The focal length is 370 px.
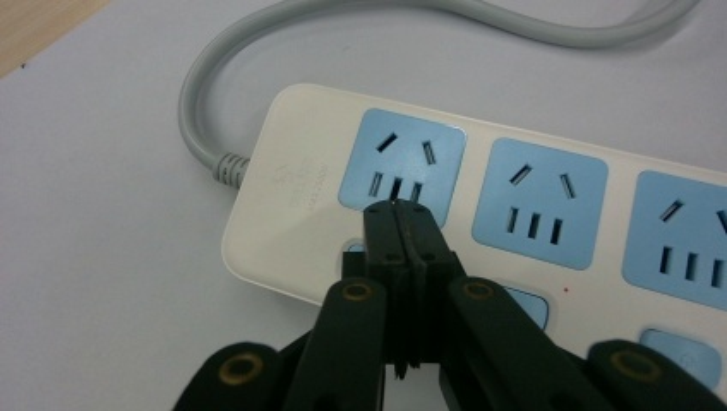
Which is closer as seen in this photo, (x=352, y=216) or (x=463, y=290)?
(x=463, y=290)

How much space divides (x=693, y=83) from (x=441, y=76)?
0.313ft

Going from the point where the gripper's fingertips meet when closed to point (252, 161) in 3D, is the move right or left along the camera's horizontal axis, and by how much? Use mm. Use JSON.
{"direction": "left", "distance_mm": 47}

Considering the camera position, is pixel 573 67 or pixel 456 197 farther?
pixel 573 67

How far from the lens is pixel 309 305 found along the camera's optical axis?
0.141 metres

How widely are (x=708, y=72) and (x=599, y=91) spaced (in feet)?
0.132

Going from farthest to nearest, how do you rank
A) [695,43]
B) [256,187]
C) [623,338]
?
1. [695,43]
2. [256,187]
3. [623,338]

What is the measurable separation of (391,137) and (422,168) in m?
0.014

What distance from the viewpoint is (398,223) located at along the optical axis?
0.089 meters

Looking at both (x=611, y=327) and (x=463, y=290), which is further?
(x=611, y=327)

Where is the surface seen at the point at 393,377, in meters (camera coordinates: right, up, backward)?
(0.011, -0.059, -0.125)

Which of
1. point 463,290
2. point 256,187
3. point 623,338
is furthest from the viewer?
point 256,187

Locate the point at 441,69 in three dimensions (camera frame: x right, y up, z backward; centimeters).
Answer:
(3.4, 5.7, -15.6)

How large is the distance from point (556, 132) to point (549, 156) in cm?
3.9

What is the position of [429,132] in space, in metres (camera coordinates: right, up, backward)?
(0.022, 0.023, -0.119)

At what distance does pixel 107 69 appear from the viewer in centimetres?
17.9

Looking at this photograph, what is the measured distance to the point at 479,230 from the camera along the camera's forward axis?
0.110 meters

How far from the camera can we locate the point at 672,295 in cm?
10.0

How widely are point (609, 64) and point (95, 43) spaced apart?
236 mm

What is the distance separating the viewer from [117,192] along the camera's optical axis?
6.39 inches

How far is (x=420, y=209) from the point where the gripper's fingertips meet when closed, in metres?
0.009

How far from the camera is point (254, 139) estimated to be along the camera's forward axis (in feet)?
0.524

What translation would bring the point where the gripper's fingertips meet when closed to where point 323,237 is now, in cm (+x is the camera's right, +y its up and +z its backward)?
(-2.3, -0.3, -0.4)

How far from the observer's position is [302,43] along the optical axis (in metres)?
0.167

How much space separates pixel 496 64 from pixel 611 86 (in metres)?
0.045

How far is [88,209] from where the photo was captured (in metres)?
0.162

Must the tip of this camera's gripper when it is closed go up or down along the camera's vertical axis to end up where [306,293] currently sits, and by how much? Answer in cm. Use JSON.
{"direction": "down", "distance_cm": 2.1}
